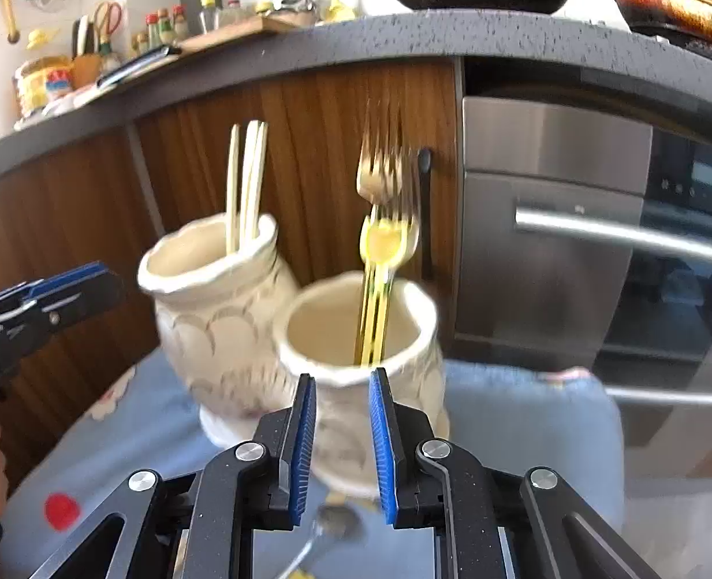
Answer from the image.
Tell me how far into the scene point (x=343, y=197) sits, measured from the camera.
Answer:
39.9cm
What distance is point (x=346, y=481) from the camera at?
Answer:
19.3cm
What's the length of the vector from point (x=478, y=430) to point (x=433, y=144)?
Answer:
26.5cm
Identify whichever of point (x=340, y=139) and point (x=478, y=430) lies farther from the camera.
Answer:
Point (x=340, y=139)
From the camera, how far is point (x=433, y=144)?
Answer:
33.0cm
